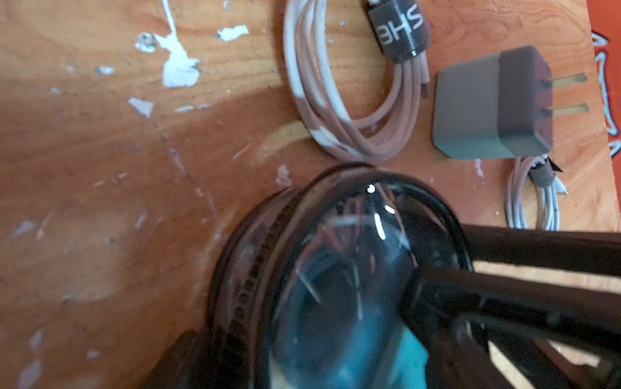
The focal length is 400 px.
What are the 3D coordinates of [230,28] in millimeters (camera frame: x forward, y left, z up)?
(108, 23, 45)

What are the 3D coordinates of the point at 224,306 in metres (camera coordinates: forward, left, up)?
(0.101, 0.020, -0.024)

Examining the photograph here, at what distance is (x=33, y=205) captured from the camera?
79 millimetres

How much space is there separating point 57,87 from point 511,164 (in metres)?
0.250

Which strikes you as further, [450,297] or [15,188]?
[450,297]

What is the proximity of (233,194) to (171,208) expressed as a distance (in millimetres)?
18

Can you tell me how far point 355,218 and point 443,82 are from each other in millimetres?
108

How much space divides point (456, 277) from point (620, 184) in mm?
596

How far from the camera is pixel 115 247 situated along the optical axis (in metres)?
0.090

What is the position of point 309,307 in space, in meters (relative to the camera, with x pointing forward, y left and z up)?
(0.100, 0.000, -0.024)

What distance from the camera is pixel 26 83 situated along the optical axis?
7.7 cm

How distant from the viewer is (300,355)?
9.8cm

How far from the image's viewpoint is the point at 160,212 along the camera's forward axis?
0.316ft

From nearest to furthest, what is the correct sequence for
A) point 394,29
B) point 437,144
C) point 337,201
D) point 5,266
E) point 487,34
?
point 5,266 → point 337,201 → point 394,29 → point 437,144 → point 487,34

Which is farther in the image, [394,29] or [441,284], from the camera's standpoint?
[394,29]

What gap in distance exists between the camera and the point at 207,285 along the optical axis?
0.105 m

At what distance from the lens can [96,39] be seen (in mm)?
85

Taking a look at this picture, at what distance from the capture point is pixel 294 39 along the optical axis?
0.117 meters

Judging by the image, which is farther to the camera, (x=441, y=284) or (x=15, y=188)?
(x=441, y=284)

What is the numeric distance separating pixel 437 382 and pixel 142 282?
0.065 meters

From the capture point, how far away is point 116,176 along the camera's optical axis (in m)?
0.089

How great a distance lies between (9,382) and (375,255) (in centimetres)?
8.2

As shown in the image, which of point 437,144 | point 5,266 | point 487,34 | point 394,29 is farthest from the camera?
point 487,34
